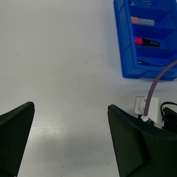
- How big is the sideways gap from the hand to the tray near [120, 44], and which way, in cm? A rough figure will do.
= right: 16
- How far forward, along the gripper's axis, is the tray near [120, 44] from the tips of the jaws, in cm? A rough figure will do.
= 36
